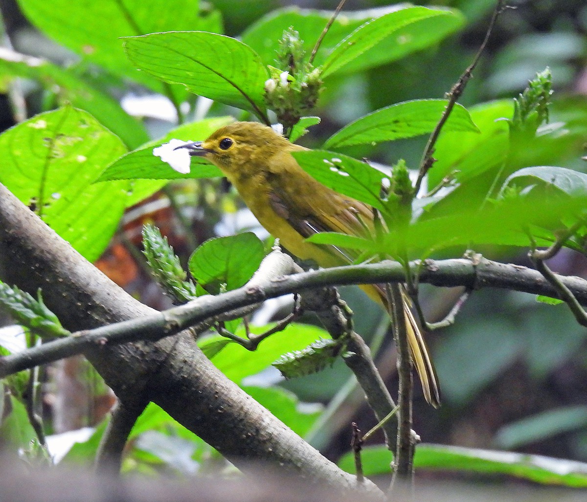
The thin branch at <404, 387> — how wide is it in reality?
Approximately 8 mm
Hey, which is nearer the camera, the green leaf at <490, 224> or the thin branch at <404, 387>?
The green leaf
